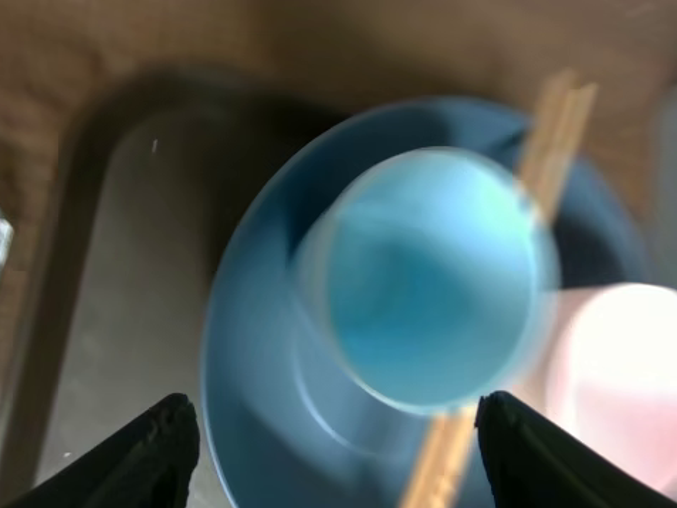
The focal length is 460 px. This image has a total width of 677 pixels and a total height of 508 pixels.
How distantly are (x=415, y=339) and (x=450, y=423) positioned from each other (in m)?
0.03

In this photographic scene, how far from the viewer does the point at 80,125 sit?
0.18m

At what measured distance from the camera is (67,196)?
0.18m

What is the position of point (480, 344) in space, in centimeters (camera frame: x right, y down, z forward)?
(4.7, 3.0, 15.3)

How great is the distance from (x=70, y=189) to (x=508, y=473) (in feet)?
0.58

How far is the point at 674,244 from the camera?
0.27m

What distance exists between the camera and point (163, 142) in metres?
0.19

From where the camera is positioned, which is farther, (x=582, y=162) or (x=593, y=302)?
(x=582, y=162)

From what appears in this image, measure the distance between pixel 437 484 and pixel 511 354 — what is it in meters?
0.06

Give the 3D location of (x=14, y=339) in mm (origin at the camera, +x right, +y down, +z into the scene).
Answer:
(-123, 33, 172)

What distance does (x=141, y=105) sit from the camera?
0.19 m

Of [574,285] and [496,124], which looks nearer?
[496,124]

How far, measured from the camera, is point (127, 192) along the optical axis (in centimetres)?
18.8

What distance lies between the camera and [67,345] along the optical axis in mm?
178

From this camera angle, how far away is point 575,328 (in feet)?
0.51

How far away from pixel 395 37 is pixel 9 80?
0.565ft

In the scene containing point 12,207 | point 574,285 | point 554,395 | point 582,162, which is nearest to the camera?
point 554,395

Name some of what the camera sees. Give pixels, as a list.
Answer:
- light-blue cup [429, 283]
